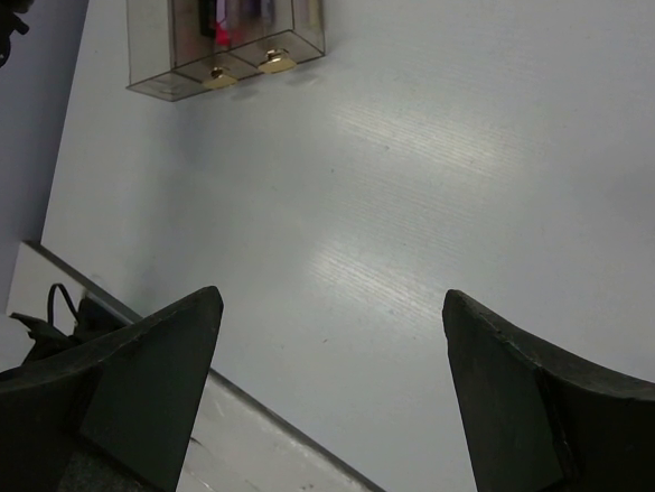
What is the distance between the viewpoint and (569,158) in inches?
13.64

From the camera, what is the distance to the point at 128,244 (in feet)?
2.071

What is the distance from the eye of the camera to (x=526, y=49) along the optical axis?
0.360 m

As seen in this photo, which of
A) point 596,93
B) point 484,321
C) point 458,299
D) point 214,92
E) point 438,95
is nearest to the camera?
point 484,321

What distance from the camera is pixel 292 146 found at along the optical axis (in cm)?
48.4

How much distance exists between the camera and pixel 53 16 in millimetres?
675

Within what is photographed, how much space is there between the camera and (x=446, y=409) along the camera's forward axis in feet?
1.324

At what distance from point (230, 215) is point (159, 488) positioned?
1.460ft

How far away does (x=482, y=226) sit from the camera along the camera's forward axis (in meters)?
0.383

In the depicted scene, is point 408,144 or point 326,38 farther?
point 326,38

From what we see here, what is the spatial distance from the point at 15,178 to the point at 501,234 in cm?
74.1

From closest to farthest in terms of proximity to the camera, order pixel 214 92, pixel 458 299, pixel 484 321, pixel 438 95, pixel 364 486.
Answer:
pixel 484 321 < pixel 458 299 < pixel 438 95 < pixel 364 486 < pixel 214 92

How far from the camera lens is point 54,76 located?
704mm

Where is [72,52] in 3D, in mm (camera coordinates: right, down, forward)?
(-408, -310, 710)

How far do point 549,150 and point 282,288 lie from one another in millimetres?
300

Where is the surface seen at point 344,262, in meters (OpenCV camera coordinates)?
(0.018, 0.017, 0.455)

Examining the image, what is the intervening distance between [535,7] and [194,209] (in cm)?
42.8

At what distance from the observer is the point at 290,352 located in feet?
1.615

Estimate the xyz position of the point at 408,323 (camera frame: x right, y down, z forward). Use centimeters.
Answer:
(7.8, 7.4, 42.1)

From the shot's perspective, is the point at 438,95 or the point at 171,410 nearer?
the point at 171,410

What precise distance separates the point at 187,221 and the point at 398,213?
286 millimetres

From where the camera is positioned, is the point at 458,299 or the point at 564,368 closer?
the point at 564,368

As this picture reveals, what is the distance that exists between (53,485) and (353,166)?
40.0 centimetres
